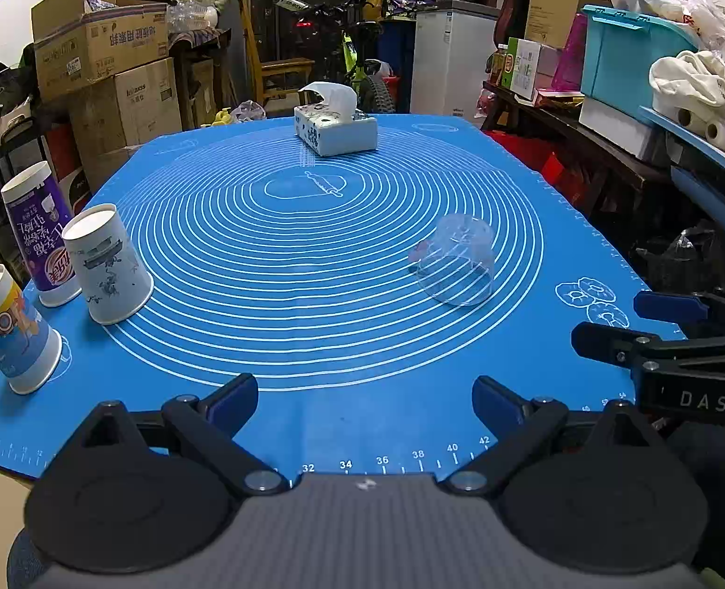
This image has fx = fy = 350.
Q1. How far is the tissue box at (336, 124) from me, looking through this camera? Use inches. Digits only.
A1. 17

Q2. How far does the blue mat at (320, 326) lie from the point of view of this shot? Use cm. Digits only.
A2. 23

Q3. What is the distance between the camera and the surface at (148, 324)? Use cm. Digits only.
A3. 23

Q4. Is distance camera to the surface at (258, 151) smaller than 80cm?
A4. Yes.

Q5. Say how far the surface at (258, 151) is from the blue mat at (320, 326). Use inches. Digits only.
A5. 14

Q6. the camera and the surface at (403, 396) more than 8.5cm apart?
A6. Yes.

